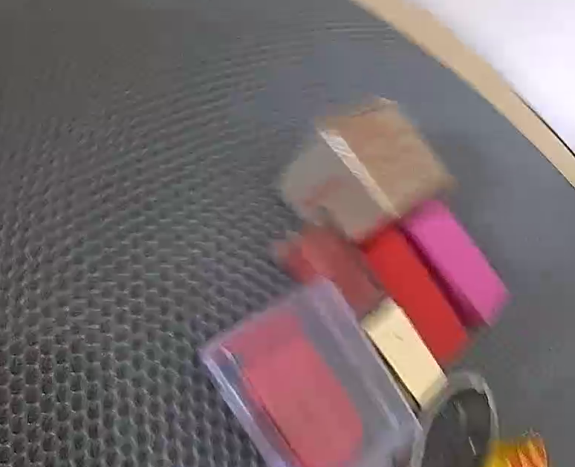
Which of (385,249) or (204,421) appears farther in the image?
(385,249)

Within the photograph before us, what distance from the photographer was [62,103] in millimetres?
229

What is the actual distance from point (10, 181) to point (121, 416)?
128mm

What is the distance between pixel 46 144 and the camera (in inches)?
8.47

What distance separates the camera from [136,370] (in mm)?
188

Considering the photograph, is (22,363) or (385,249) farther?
(385,249)

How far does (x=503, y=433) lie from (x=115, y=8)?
0.401 m

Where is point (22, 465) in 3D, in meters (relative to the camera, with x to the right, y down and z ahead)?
(-0.112, 0.089, 0.148)

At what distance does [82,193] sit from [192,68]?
0.376 feet

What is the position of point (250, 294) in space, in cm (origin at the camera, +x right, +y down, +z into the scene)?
(-1.9, 3.1, 22.9)

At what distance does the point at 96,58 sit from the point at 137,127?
0.062 m

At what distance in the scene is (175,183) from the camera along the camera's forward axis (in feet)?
0.780

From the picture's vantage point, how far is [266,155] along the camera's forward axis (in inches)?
10.67

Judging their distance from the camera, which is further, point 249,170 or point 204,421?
point 249,170

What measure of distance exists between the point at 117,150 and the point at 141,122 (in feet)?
0.079

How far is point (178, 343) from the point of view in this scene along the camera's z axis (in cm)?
20.2

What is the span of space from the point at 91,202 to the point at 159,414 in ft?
0.356

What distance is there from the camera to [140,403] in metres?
0.183

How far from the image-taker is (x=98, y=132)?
0.758 feet

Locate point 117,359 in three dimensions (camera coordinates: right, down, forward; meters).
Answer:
(-0.076, 0.053, 0.186)

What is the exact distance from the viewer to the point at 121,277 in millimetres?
204
